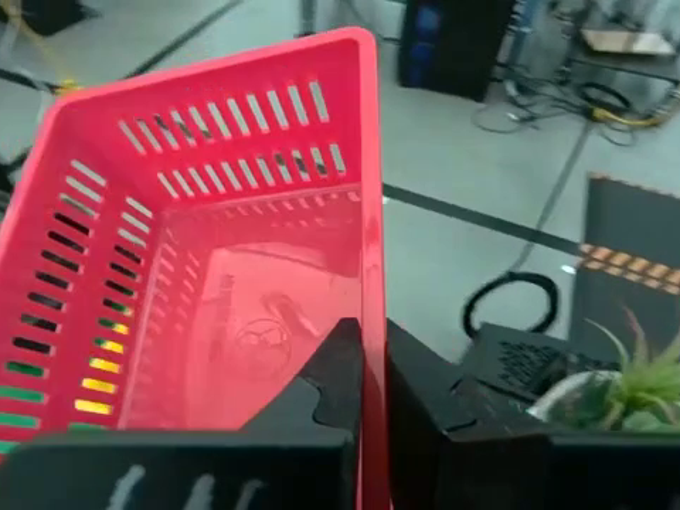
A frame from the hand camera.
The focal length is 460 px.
Estimate the camera's range to the spot at pixel (540,200).
(A) 52 ft
(B) 6 ft
(C) 25 ft
(D) 12 ft
Answer:
(B)
Is the spot at pixel (602,98) nearer the camera than the spot at pixel (312,289) is?
(A) No
(B) Yes
Answer:
(A)
Which sits in front relative to the camera, the spot at pixel (44,199) or the spot at pixel (465,322)?
(A) the spot at pixel (465,322)
(B) the spot at pixel (44,199)
Answer:
(B)
Where along the depth axis is the spot at pixel (279,30), counting from the camera?
(A) 8 ft
(B) 13 ft
Answer:
(A)
